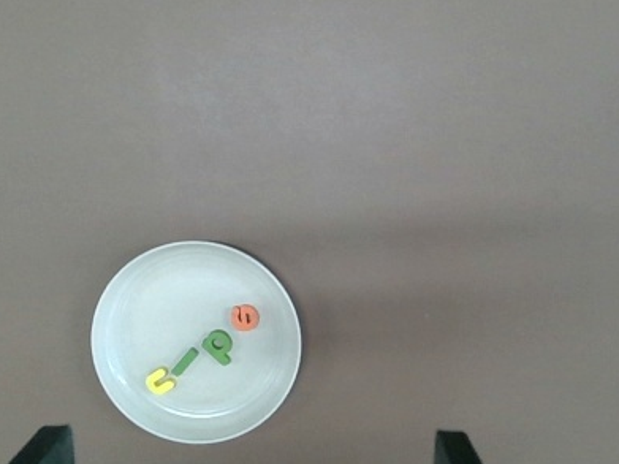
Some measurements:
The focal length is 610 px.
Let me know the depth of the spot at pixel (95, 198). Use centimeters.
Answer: 58.3 cm
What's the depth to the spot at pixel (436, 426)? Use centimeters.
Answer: 61.2 cm
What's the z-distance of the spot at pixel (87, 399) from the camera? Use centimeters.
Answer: 61.2 cm
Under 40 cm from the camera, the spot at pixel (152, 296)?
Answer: No
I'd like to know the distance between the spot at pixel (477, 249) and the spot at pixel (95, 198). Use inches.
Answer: 14.5 in
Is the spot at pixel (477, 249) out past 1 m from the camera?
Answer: No
